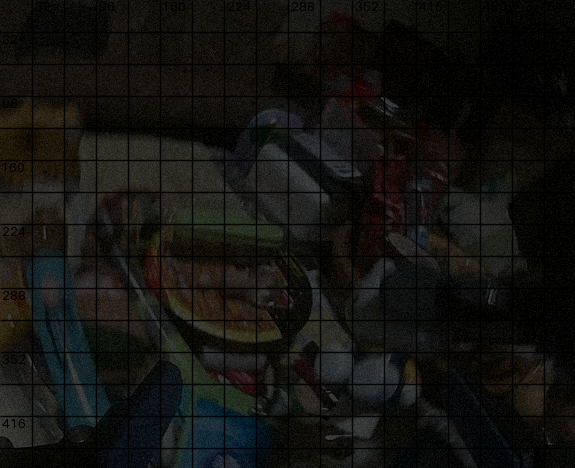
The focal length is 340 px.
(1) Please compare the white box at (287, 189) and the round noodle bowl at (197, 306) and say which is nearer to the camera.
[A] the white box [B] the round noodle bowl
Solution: [B]
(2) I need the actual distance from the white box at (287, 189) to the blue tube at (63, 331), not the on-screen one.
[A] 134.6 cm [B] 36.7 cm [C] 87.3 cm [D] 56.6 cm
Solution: [B]
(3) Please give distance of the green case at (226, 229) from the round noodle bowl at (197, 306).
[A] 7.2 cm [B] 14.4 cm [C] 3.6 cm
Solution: [A]
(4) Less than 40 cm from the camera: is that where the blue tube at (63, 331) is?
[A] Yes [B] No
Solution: [A]
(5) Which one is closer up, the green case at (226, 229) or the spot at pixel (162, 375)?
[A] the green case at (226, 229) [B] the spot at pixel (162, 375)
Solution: [B]
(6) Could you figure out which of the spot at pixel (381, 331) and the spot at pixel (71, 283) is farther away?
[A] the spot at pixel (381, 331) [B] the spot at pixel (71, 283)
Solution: [B]
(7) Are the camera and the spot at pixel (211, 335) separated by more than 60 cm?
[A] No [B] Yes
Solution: [A]
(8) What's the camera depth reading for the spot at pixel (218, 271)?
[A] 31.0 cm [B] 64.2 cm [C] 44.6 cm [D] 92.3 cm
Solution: [A]
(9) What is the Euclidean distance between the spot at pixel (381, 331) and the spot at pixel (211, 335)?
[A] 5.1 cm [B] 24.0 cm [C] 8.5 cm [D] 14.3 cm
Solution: [D]
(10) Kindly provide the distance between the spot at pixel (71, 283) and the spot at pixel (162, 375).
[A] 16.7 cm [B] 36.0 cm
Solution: [A]
